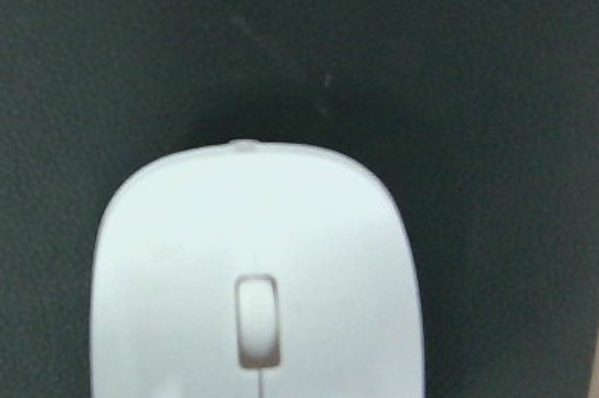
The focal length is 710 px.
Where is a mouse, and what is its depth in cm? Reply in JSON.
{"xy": [258, 320], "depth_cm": 12.2}
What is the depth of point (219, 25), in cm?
14.1
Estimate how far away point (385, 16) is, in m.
0.142
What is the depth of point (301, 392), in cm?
12.4
